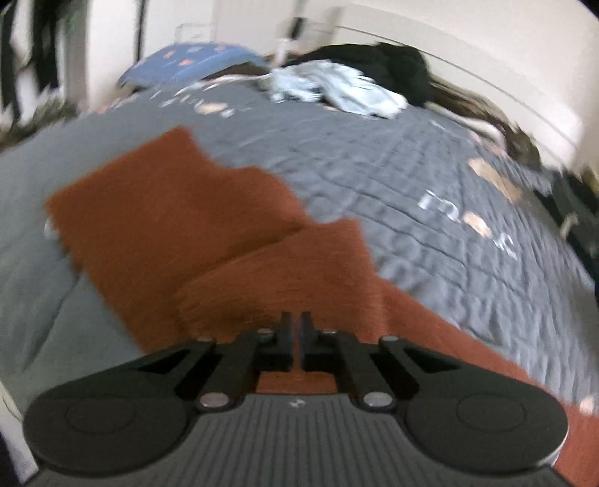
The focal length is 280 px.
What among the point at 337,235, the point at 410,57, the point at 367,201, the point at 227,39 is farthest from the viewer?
the point at 227,39

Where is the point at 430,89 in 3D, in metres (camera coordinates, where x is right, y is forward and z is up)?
(0.618, 1.024, 0.755)

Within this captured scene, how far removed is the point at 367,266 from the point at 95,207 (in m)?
0.247

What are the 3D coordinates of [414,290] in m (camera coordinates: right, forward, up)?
(0.115, 0.255, -0.037)

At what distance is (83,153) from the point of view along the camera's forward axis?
1.041ft

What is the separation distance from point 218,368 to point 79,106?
210.1 centimetres

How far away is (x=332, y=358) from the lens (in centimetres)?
9.2

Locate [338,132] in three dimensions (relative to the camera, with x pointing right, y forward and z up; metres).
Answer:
(0.085, 0.523, 0.243)

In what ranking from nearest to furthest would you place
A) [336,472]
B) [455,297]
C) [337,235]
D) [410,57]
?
[336,472] → [337,235] → [455,297] → [410,57]

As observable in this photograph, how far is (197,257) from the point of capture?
0.692 feet

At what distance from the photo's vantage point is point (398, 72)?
3.460 ft

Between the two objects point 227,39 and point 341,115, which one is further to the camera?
point 227,39

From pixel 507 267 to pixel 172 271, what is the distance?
42.0 cm

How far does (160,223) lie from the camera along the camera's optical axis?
22.6 cm

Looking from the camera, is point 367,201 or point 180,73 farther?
point 180,73

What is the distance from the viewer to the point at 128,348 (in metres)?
0.159

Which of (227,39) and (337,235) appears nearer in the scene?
(337,235)

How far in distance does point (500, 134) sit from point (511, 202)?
0.842m

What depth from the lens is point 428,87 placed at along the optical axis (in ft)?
3.337

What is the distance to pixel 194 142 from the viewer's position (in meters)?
0.291

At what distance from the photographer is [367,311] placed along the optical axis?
18.2cm

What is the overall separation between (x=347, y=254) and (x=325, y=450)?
17.3cm

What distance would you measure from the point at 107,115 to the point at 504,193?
3.100ft
